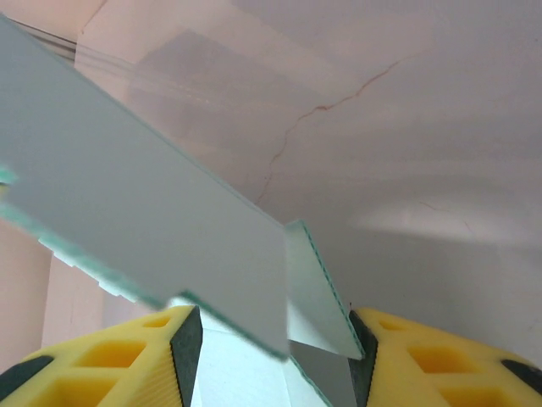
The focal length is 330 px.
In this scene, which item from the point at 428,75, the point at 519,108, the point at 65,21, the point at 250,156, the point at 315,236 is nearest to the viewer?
the point at 519,108

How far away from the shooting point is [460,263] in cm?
12.5

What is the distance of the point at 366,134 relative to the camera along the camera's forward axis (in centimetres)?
16.0

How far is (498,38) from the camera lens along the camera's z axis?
4.80 inches

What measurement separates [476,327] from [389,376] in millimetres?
77

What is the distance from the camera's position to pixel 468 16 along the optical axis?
0.426ft

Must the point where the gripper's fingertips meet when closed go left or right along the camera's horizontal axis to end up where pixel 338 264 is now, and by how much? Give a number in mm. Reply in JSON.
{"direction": "right", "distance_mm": 33}

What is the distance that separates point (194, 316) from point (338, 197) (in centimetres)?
10.3

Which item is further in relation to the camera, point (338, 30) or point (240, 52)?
point (240, 52)

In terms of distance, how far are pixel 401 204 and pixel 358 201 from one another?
2.2 centimetres

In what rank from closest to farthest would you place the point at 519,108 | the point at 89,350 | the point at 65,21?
the point at 89,350
the point at 519,108
the point at 65,21

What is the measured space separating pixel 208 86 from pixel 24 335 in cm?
72.0

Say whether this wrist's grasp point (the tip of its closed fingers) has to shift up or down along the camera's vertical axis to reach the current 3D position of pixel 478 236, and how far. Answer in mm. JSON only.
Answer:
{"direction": "up", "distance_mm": 22}

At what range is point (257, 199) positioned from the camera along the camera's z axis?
0.214m

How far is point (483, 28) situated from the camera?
0.413 feet

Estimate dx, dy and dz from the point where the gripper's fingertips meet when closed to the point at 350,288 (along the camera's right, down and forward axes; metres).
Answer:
(0.037, 0.007, 0.065)

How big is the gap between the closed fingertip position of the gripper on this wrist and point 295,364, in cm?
9.8

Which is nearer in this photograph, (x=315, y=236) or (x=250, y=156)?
(x=315, y=236)

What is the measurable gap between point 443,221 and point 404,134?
0.041 m

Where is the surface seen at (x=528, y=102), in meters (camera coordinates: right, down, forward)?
(0.089, -0.035, 0.114)

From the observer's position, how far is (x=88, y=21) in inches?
23.65

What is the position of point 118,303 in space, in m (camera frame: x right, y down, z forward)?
(-0.171, 0.113, 0.377)

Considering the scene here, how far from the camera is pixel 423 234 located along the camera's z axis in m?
0.136

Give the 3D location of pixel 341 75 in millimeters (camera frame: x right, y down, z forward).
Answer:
(38, -67, 173)

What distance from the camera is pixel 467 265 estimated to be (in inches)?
4.85

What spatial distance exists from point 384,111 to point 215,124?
0.142 meters

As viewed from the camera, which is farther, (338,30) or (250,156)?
(250,156)
